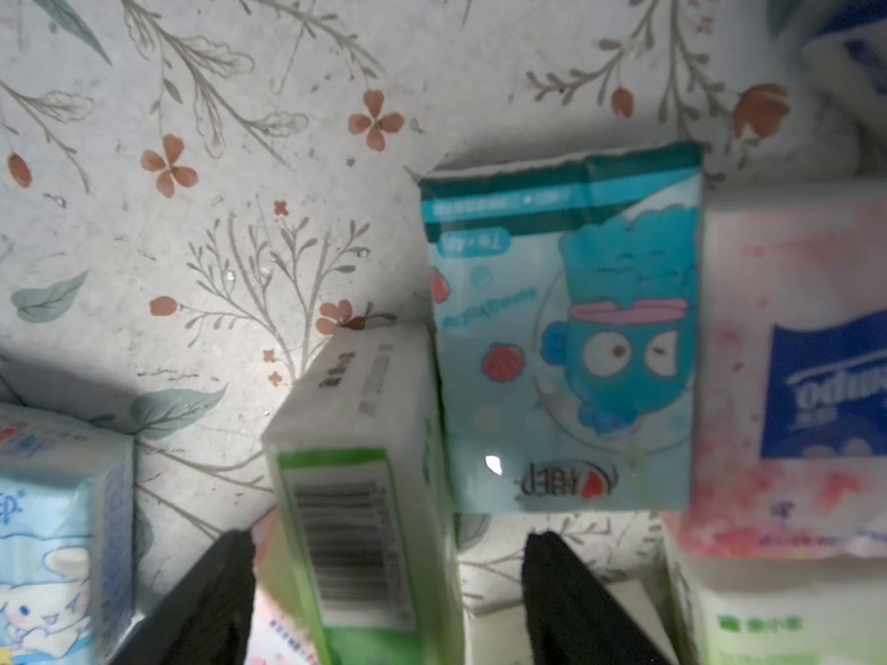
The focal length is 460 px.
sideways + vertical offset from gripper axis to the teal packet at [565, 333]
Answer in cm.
Right by 3.5 cm; up by 3.9 cm
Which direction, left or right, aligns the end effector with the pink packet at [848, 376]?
Right
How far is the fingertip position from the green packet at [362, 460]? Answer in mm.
Around 32 mm
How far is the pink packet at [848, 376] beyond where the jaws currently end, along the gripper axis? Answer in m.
Around 0.012 m
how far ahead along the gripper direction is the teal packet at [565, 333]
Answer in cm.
Around 1.8 cm
